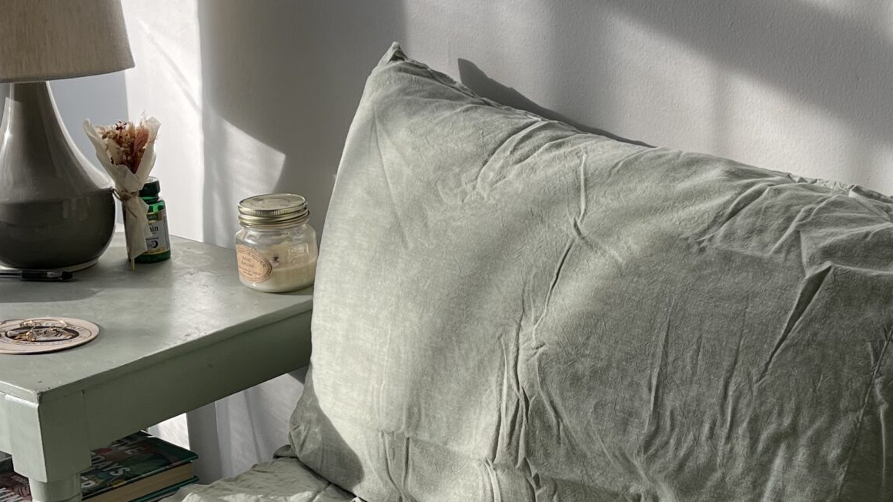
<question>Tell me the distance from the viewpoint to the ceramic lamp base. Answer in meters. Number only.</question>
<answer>2.02</answer>
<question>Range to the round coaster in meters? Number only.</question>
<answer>1.90</answer>
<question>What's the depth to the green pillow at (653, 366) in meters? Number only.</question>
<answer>1.52</answer>
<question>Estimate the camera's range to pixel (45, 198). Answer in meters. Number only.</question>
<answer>2.02</answer>
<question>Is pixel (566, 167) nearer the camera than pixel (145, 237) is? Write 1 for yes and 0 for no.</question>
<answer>1</answer>
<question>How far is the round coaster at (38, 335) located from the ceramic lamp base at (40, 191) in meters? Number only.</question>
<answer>0.19</answer>
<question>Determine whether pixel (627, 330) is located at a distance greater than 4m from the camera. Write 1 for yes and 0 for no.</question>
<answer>0</answer>
